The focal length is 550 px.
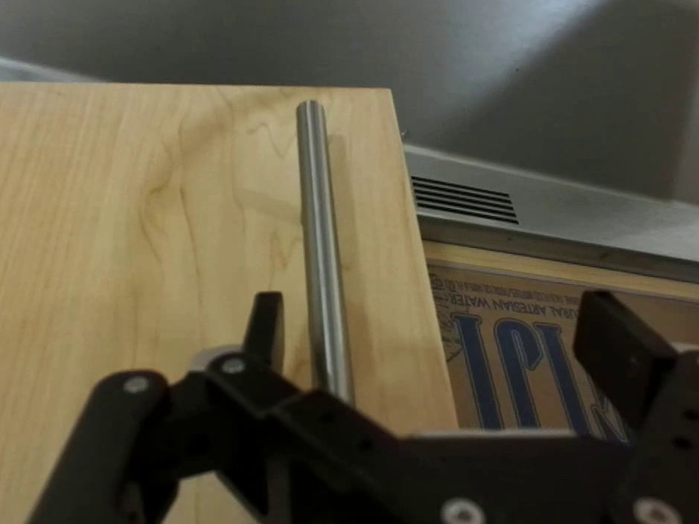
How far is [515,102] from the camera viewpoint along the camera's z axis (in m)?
0.410

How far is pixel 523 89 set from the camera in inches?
16.00

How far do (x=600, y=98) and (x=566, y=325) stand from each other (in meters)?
0.175

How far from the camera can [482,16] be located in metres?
0.370

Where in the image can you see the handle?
(324, 254)

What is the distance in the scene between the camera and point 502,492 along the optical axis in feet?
0.274

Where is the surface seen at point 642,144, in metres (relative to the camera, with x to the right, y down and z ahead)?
(0.239, -0.096, 0.455)

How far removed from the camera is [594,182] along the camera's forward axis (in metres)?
0.466

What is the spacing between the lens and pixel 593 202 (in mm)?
460

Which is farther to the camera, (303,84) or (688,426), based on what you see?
(303,84)

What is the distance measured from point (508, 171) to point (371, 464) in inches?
15.47

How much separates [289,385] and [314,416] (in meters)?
0.016

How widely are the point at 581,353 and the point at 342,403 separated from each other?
95mm

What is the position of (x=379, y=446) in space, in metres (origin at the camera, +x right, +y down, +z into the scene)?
(0.005, 0.029, 0.085)

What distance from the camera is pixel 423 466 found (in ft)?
0.257

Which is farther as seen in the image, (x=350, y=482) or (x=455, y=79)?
(x=455, y=79)

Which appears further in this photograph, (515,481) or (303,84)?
(303,84)

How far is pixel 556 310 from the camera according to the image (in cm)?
41.8
